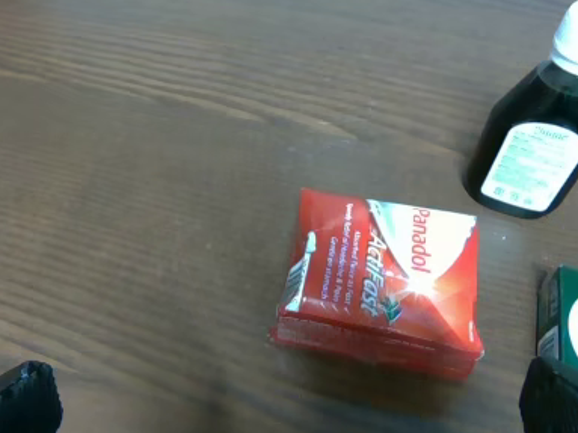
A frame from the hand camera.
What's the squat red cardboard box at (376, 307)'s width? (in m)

0.079 m

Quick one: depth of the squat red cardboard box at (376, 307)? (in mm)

200 mm

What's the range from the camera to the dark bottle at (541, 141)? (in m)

0.231 m

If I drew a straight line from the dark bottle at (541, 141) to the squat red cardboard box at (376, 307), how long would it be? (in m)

0.115 m

